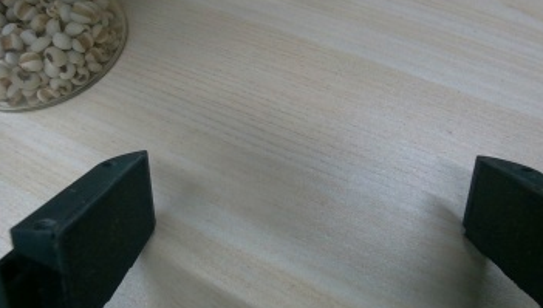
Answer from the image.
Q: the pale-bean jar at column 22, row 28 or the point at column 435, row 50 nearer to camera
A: The pale-bean jar at column 22, row 28.
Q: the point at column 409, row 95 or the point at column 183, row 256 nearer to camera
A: The point at column 183, row 256.
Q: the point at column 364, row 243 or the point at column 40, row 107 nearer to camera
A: The point at column 364, row 243.
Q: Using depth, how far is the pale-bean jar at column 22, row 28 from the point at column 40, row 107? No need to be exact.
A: 3 centimetres.
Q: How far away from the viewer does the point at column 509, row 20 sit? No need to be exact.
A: 13 centimetres.
